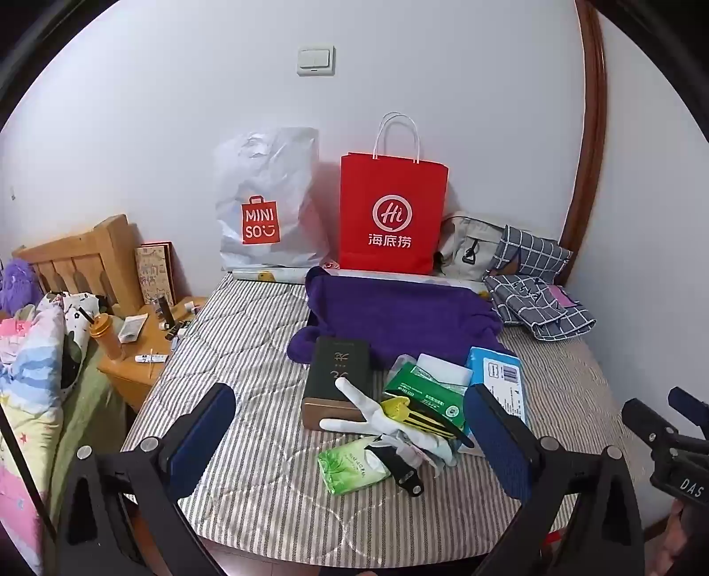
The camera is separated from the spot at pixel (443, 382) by 34.5 cm.
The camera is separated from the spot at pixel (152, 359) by 58.8 cm.
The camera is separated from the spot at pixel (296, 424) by 33.8 cm.
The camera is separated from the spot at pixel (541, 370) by 42.8 cm.
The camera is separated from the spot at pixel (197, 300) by 82.6 cm.
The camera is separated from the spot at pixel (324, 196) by 65.9 cm.
